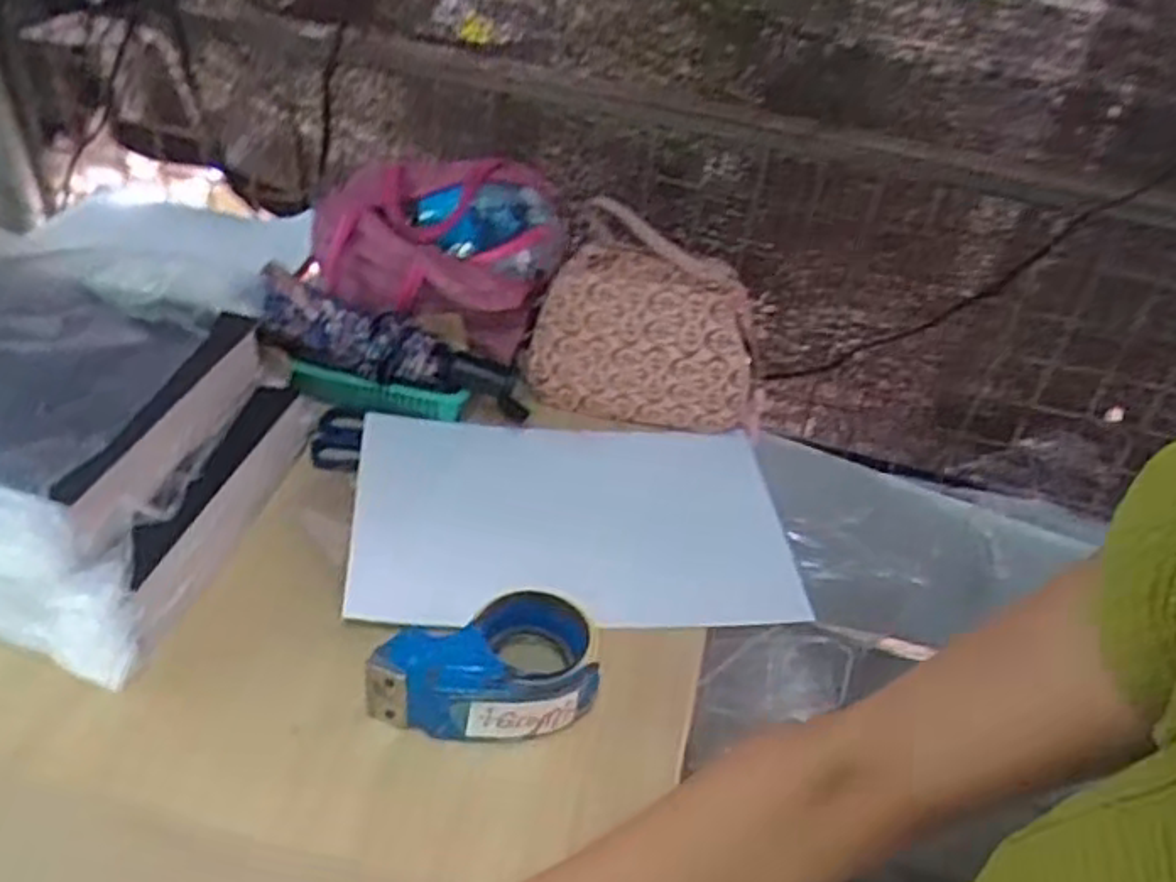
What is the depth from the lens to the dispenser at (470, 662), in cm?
68.1
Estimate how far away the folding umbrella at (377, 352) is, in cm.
89.3
